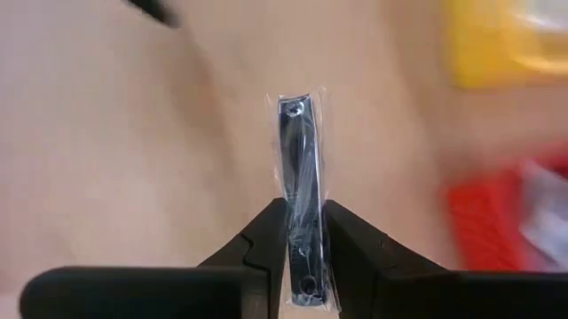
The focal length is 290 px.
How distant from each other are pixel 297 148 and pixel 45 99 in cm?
14.0

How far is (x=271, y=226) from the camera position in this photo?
7.9cm

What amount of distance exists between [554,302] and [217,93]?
5.82 inches

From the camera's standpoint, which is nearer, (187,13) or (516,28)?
(516,28)

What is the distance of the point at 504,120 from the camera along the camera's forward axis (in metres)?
0.16

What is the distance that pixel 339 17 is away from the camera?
164 mm

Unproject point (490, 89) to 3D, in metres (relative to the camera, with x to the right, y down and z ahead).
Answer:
(0.121, -0.042, 0.165)

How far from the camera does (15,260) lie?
0.459ft

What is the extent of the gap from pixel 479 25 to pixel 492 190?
0.295ft

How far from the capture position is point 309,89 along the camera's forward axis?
158 millimetres

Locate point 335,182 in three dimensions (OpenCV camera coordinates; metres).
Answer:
(0.029, 0.012, 0.154)

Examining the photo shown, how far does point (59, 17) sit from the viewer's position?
153mm

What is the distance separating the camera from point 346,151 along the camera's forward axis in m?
0.16

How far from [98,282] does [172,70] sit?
5.57 inches

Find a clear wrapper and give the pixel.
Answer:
(300, 145)

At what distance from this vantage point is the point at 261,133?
0.506 feet
